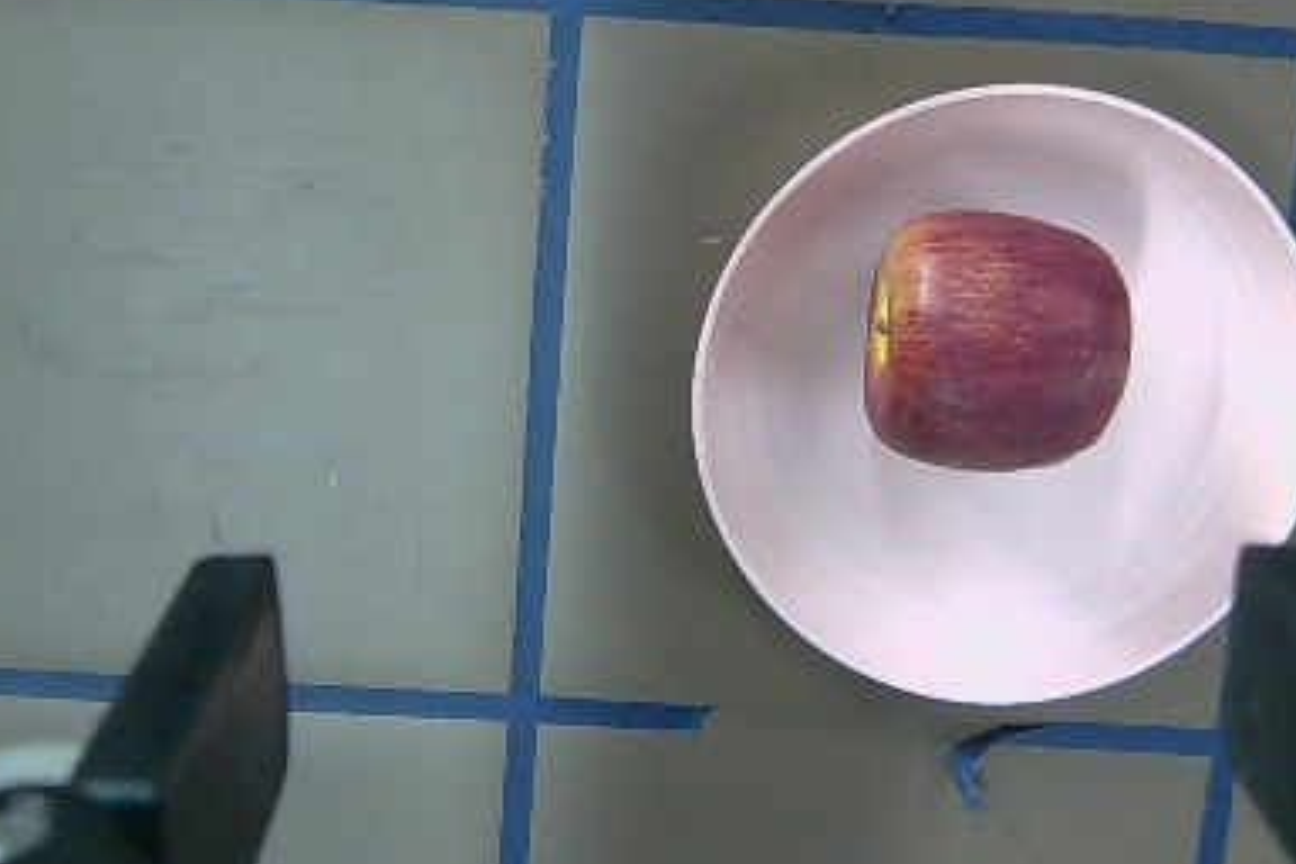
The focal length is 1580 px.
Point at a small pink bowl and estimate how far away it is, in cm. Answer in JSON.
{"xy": [953, 585], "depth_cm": 51.2}
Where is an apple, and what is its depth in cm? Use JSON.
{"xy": [997, 325], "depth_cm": 42.6}
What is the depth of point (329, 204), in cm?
49.5
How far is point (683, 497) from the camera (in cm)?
51.4
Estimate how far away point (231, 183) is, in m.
0.494
